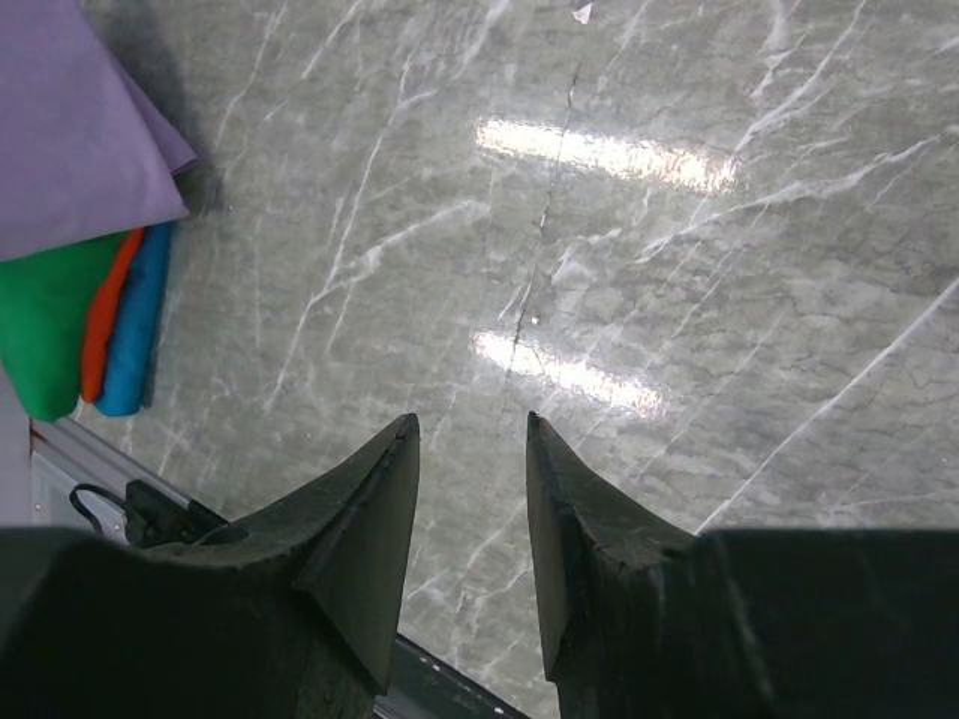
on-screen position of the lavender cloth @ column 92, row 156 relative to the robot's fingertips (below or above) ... Above
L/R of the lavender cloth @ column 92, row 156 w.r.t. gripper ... Left
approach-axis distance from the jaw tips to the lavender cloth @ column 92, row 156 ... 0.272 m
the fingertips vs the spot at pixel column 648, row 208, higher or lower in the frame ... Lower
